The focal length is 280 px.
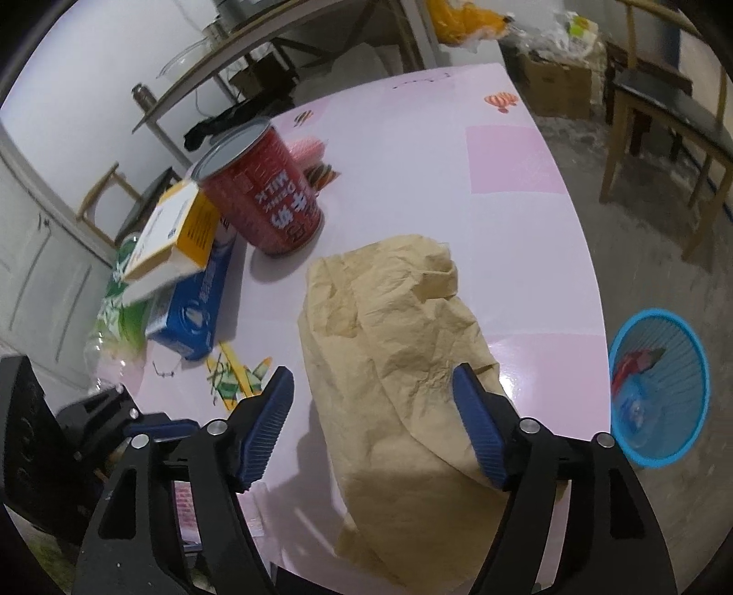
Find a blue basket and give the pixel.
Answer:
(659, 389)

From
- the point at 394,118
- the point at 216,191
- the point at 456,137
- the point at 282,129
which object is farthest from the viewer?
the point at 282,129

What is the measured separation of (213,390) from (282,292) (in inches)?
3.36

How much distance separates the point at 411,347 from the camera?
0.10 m

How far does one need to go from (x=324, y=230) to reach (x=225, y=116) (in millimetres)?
1172

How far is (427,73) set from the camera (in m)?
0.30

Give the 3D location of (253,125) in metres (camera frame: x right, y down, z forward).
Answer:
(-0.079, -0.114, 0.146)

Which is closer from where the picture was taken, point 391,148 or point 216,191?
point 216,191

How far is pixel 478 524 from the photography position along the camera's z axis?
0.246ft

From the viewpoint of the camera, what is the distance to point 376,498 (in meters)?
0.08

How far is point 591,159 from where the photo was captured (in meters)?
0.70

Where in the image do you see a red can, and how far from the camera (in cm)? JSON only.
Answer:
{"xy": [260, 201], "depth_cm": 15.1}

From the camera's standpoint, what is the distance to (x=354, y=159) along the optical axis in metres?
0.24

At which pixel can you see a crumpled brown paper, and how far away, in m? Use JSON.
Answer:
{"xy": [399, 343], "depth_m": 0.096}

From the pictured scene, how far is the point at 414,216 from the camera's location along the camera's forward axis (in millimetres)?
178

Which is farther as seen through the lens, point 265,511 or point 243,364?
point 243,364

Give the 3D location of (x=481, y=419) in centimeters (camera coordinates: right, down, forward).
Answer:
(3.2, 3.6, 7.6)

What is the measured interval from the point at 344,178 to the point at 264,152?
10.2cm

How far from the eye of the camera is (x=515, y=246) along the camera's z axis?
0.14 meters

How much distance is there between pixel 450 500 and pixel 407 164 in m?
0.22
